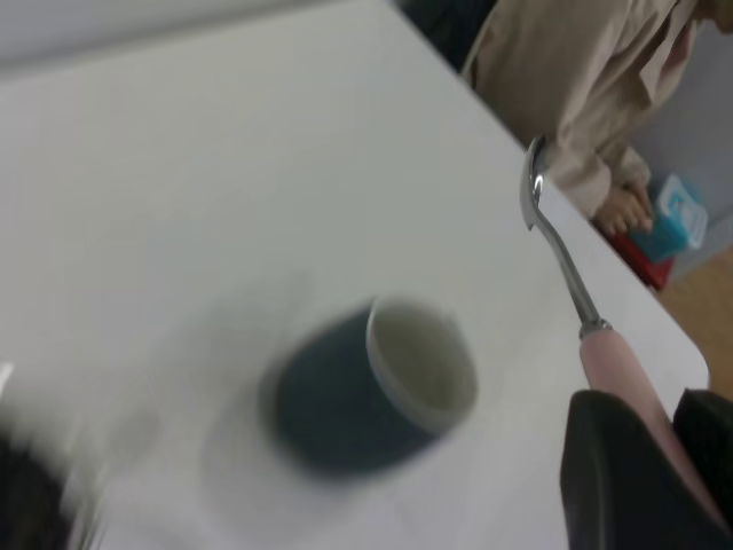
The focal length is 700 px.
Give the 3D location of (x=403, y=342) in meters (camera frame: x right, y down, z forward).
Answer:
(0.015, 0.030, 0.352)

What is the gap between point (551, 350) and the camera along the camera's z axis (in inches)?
24.56

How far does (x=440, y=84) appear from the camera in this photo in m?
0.759

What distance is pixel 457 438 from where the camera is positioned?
18.92 inches

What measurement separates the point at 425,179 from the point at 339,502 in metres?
0.332

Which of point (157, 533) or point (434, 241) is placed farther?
point (434, 241)

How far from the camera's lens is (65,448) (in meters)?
0.309

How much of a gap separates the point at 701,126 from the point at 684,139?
1.59 inches

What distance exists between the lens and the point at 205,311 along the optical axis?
397mm

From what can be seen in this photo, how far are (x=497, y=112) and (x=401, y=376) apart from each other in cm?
84.2

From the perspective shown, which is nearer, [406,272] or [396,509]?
[396,509]

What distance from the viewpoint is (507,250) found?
0.666m

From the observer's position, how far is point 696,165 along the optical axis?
148.7cm

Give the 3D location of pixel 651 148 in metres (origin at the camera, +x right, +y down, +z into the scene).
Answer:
(0.587, -0.286, 1.501)

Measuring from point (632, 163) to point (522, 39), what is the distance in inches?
15.04

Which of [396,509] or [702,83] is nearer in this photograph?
[396,509]

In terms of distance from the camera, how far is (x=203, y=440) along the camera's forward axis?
0.355 metres

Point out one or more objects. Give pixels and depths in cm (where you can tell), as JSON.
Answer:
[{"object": "grey cup", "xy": [378, 383], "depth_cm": 33.4}, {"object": "pink spoon", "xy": [614, 355]}]
